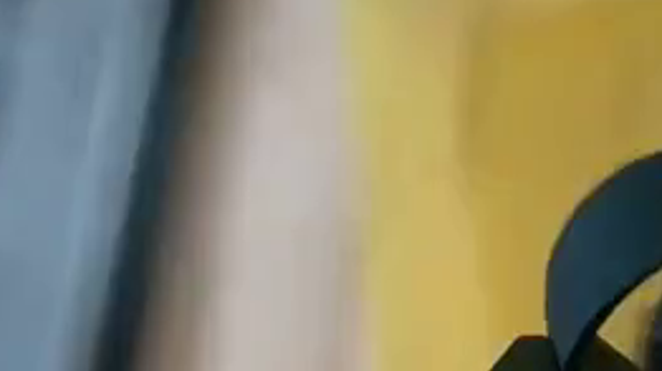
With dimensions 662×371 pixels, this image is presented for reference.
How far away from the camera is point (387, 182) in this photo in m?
0.28

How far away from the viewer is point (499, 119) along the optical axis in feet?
0.96

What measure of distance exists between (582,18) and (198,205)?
17.3cm

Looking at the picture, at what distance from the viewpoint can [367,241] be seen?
27.9cm

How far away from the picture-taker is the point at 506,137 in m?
0.29

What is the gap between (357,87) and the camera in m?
0.29

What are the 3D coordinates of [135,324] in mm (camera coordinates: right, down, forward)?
(-79, 58, 358)

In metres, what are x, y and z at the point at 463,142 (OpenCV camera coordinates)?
(0.049, -0.016, 0.298)

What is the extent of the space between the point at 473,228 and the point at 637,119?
6.8 cm

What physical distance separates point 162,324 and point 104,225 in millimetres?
58

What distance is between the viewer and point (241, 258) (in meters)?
0.34

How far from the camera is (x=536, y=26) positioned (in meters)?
0.29

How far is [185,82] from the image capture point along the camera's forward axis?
14.82 inches

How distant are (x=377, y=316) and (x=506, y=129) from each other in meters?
0.08

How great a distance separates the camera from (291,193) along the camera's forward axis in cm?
33.3

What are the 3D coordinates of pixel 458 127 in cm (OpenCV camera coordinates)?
(4.7, -2.1, 30.0)
